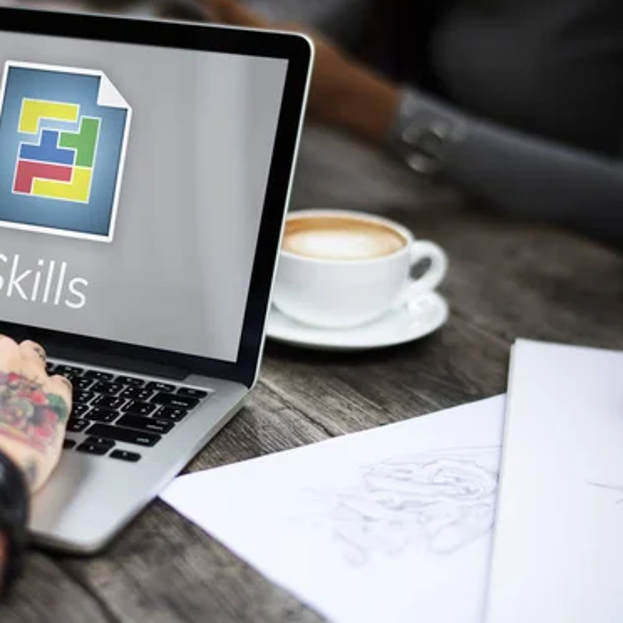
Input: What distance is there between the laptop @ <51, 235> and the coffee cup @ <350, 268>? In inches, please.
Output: 7.5 inches.
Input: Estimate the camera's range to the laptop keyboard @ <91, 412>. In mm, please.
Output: 896 millimetres.
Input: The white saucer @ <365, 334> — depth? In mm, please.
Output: 1021 millimetres.
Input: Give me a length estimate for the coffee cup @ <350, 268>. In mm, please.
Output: 109 millimetres.
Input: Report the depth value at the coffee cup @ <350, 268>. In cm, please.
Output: 100.2 centimetres.
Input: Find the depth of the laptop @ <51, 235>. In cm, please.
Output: 97.3 centimetres.
